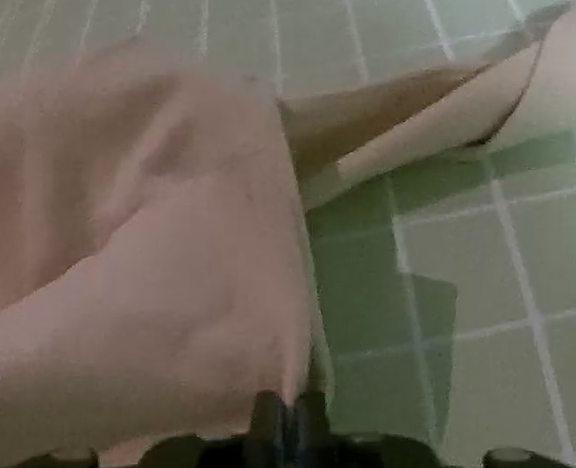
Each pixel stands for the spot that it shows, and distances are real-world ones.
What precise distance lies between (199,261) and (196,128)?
46mm

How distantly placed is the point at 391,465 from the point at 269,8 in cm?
29.0

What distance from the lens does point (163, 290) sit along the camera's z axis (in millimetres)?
165

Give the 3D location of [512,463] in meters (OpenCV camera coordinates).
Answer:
(0.031, 0.032, 0.085)

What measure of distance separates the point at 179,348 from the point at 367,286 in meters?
0.082

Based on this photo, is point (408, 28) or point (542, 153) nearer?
point (542, 153)

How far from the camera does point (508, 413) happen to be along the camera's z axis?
184mm

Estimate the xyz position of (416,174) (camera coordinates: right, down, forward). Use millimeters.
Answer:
(48, -22, 243)

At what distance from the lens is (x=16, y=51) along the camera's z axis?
1.262 ft

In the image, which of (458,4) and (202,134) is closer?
(202,134)

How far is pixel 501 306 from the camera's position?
0.204 meters

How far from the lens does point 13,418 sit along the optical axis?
158mm

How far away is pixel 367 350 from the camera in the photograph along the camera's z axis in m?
0.208

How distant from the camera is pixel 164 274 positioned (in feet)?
0.549

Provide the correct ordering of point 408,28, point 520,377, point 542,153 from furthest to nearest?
point 408,28 > point 542,153 > point 520,377

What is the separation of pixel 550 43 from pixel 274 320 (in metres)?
0.140

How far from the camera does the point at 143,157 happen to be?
201 millimetres

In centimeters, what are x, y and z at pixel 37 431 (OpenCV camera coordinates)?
(-6.6, 5.2, 16.1)

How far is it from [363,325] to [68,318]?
96 millimetres

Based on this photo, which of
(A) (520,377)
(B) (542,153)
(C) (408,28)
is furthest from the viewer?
(C) (408,28)

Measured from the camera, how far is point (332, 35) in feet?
1.006

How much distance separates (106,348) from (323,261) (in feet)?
0.311
